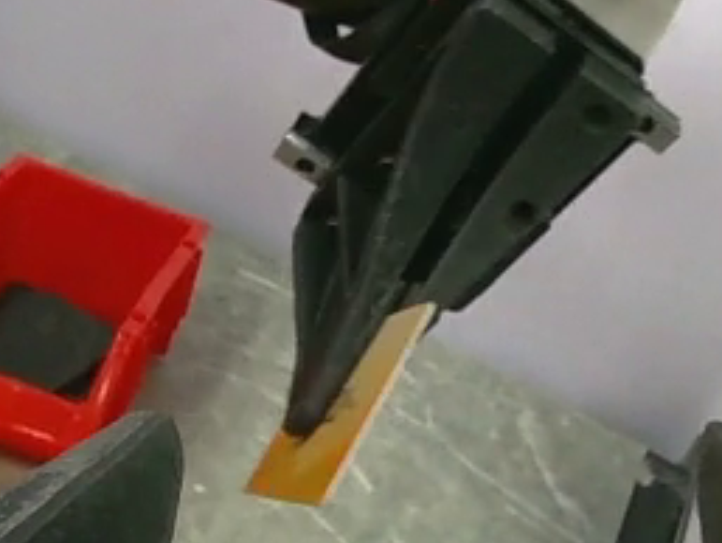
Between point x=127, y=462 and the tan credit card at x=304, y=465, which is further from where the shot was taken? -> the tan credit card at x=304, y=465
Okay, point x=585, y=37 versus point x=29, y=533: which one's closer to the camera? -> point x=29, y=533
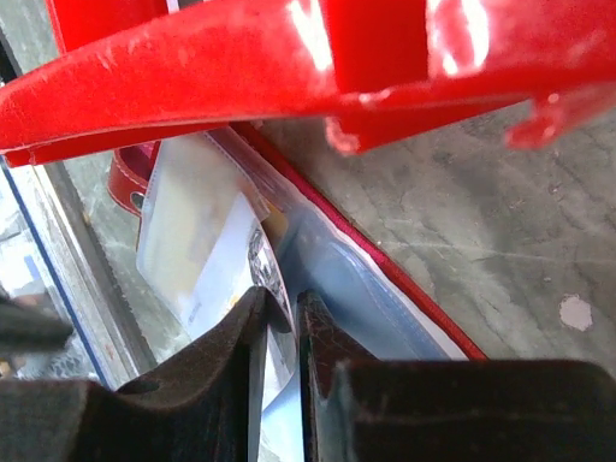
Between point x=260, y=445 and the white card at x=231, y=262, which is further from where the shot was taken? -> point x=260, y=445
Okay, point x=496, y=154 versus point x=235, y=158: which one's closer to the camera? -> point x=496, y=154
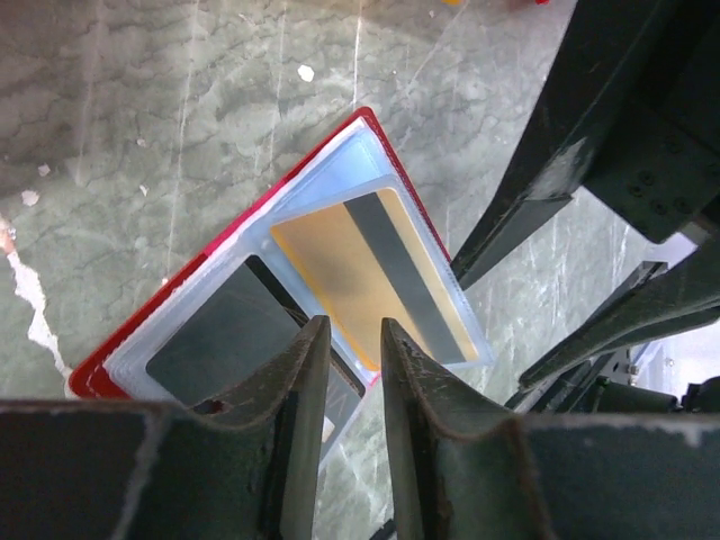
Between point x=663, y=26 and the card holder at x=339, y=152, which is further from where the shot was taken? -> the card holder at x=339, y=152
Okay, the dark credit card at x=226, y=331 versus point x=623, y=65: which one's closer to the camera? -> point x=623, y=65
